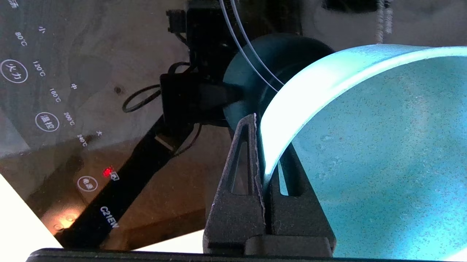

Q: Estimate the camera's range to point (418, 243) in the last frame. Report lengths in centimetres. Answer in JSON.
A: {"value_cm": 15.2}
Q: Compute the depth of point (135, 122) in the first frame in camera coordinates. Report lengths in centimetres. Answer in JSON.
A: {"value_cm": 15.6}
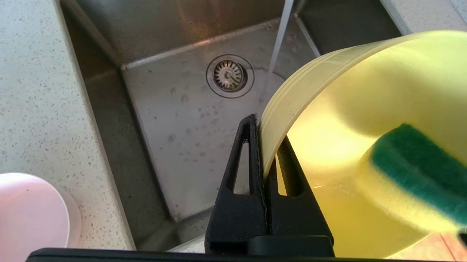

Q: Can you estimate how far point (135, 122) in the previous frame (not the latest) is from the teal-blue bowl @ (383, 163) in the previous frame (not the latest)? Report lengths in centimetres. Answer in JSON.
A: {"value_cm": 17.7}
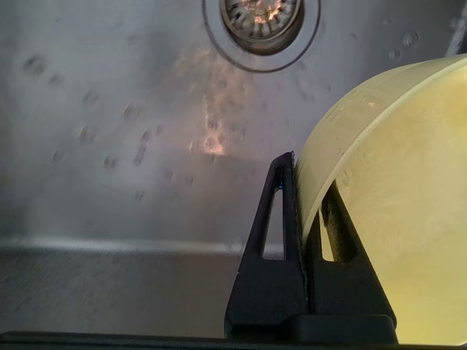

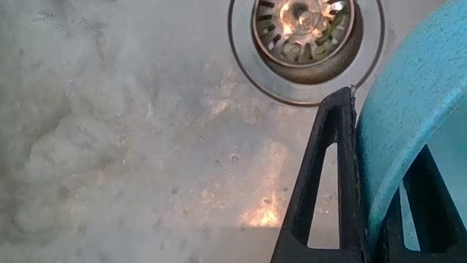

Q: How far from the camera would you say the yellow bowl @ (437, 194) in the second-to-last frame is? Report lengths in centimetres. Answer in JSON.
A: {"value_cm": 17.0}
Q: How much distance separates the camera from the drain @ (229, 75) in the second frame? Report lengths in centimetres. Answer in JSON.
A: {"value_cm": 57.6}
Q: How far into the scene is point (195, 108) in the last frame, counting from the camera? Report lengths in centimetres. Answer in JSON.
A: {"value_cm": 33.7}
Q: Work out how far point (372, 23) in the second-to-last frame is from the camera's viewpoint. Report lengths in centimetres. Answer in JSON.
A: {"value_cm": 32.5}
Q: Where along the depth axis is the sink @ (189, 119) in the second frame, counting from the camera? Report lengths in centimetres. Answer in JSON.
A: {"value_cm": 53.9}
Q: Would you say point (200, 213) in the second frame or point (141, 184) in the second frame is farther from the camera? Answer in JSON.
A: {"value": "point (200, 213) in the second frame"}
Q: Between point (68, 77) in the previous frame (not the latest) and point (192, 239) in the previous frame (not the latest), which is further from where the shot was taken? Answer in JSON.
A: {"value": "point (192, 239) in the previous frame (not the latest)"}
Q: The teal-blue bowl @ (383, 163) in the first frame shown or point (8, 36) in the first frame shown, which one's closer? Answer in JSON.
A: {"value": "point (8, 36) in the first frame shown"}
